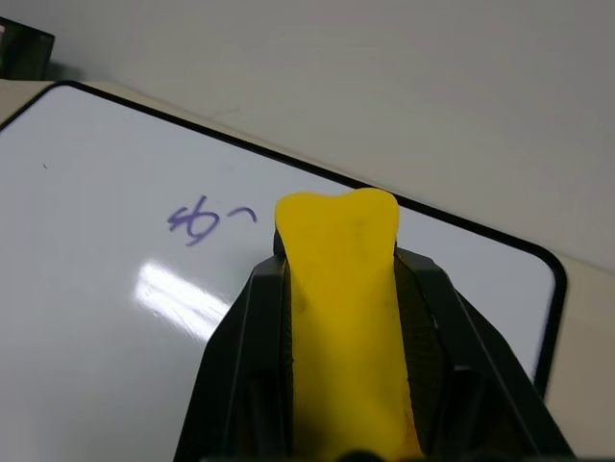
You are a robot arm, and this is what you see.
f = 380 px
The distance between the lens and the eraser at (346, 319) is 8.9 centimetres.
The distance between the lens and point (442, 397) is 6.5 centimetres.
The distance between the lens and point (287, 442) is 6.6 centimetres.
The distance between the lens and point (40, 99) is 19.9 centimetres.
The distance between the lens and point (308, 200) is 10.6 centimetres.
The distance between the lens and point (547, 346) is 12.1 centimetres.
